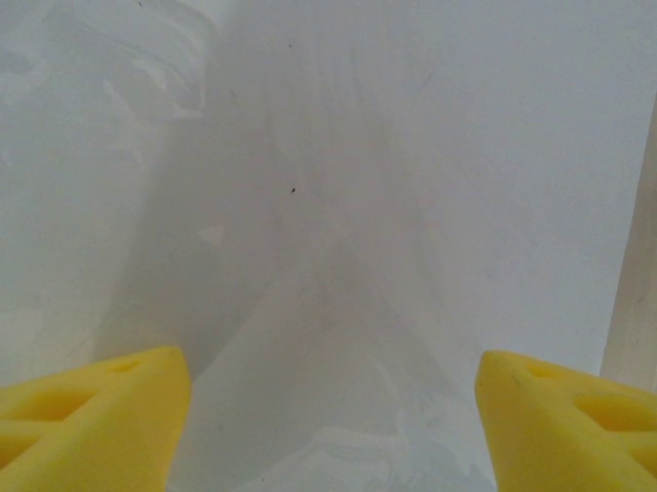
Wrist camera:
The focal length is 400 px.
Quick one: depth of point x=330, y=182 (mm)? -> About 107 mm.
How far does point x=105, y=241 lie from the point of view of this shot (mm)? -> About 85 mm.
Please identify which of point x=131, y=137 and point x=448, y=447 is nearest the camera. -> Point x=131, y=137.
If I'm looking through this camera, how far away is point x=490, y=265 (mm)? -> About 132 mm.
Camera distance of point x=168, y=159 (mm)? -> About 90 mm.
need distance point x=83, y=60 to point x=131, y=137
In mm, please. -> About 18 mm.
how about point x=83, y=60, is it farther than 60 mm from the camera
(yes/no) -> Yes.
